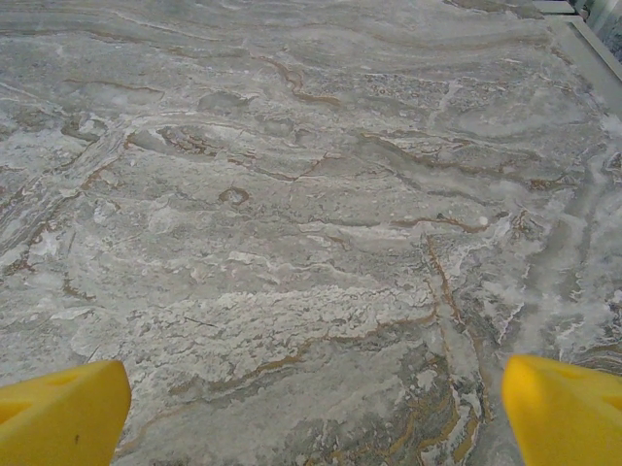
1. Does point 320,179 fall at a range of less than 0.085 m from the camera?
No.
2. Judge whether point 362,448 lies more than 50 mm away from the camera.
Yes.
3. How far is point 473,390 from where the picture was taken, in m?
Point 473,390 sits about 0.14 m away.
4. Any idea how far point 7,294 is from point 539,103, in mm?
I'd say 310 mm.
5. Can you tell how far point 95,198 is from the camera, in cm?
Depth: 19 cm.
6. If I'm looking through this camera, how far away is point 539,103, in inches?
The camera is 10 in from point 539,103.
